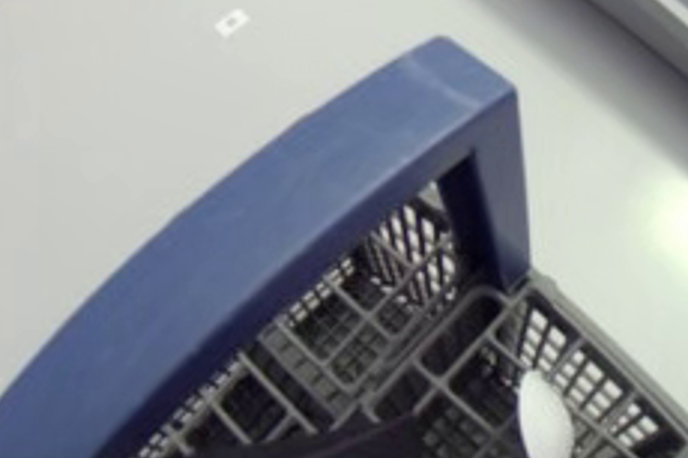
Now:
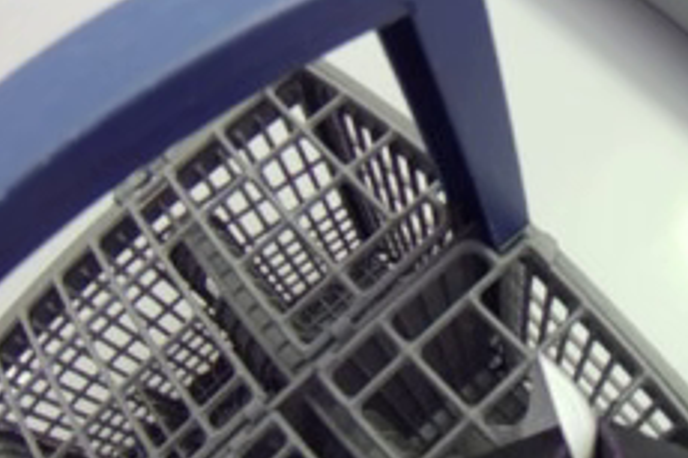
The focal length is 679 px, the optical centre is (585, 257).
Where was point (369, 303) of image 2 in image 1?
[400, 346]
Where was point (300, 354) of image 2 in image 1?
[346, 395]
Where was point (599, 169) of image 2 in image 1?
[572, 182]
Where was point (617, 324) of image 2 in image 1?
[610, 349]
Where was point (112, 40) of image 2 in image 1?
[253, 184]
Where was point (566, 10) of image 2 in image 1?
[535, 27]
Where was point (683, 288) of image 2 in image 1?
[653, 292]
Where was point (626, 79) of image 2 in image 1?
[594, 94]
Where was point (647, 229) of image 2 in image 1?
[618, 237]
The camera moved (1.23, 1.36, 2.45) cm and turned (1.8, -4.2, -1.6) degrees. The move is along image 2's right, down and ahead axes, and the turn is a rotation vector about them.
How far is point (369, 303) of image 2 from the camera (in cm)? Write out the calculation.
Same point in image 1: (400, 346)
Lens distortion: too large to triangulate
Estimated depth ≈ 13.9 cm
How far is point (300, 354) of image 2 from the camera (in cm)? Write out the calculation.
Same point in image 1: (346, 395)
Lens distortion: too large to triangulate
Estimated depth ≈ 13.4 cm
